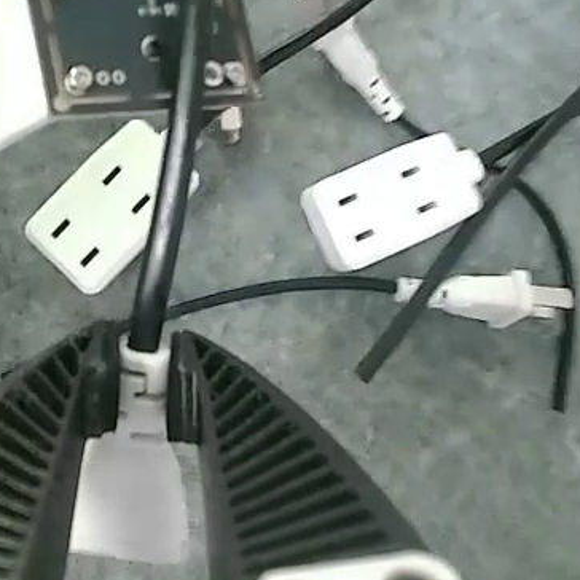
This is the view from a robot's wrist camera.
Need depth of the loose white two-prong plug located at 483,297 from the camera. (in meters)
0.223 m

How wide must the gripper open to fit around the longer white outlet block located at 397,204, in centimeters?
3.0 cm

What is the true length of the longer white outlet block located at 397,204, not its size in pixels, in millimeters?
56 mm

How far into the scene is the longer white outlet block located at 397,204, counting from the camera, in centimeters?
22.0 cm

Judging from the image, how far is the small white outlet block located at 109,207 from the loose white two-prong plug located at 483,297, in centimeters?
11.8 cm

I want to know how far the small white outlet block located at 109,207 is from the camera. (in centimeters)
21.1 cm

